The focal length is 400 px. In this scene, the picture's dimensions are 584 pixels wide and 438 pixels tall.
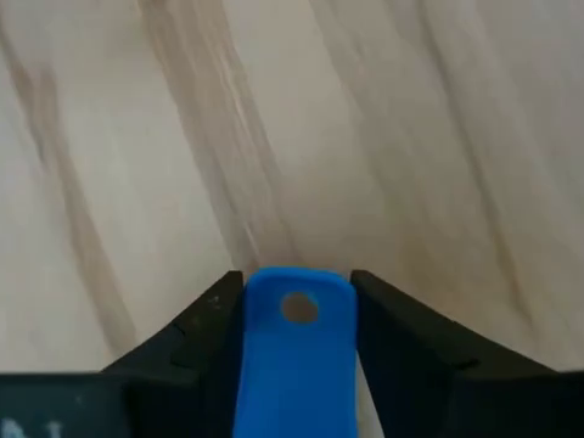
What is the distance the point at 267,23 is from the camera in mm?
113

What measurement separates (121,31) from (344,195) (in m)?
0.08

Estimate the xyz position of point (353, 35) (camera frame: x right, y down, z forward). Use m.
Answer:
(0.017, -0.051, 0.112)

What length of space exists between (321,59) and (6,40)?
0.10 m

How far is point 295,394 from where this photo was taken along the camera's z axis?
0.340ft

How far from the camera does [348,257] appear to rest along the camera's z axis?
0.375 feet

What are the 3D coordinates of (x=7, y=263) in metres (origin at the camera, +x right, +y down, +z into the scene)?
(-0.095, 0.015, 0.123)

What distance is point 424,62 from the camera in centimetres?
11.1

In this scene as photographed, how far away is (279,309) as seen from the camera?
0.334 ft

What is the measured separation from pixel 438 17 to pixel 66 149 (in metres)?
0.12

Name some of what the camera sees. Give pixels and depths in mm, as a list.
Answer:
- blue measuring cup [288,353]: 104 mm

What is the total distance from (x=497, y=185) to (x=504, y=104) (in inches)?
0.86

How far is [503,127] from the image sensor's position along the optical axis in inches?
4.33

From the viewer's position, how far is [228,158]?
0.380 ft

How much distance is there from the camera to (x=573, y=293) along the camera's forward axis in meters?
0.11
